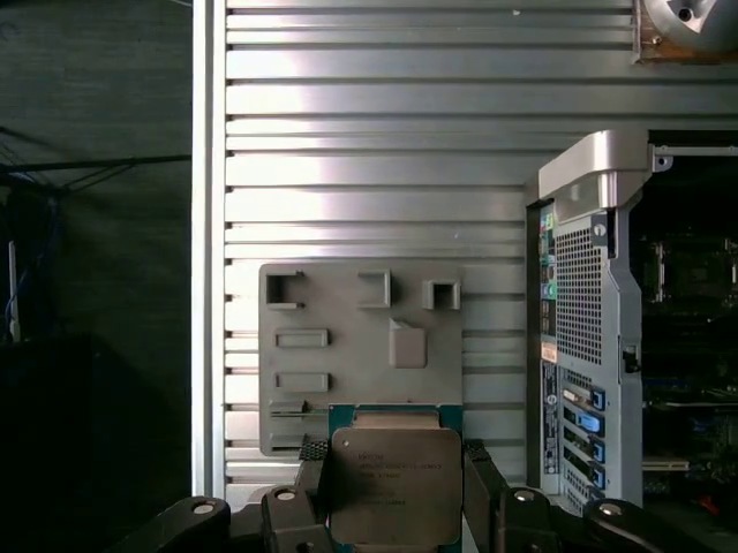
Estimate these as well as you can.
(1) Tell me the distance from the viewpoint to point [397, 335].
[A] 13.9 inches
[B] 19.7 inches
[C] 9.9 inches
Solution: A
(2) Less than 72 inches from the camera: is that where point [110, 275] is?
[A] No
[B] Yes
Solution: B
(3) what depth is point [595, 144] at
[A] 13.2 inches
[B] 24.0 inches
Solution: A
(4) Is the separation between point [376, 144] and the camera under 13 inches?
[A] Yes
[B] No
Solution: B
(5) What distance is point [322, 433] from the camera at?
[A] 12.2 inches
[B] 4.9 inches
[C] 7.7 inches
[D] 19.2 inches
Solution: D
